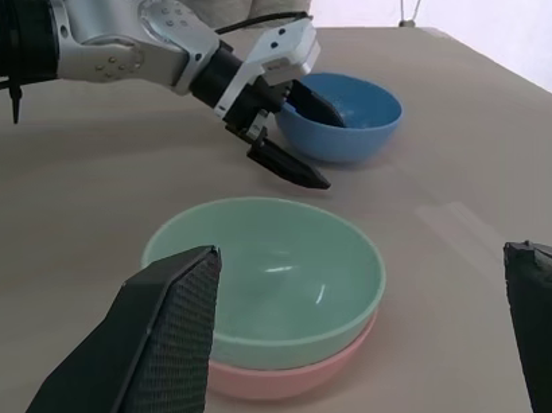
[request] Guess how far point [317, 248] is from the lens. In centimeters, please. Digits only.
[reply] 35.4
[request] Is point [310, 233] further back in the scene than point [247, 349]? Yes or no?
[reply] yes
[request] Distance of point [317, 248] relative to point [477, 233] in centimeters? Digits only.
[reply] 18.1
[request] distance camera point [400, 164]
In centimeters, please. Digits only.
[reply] 53.4
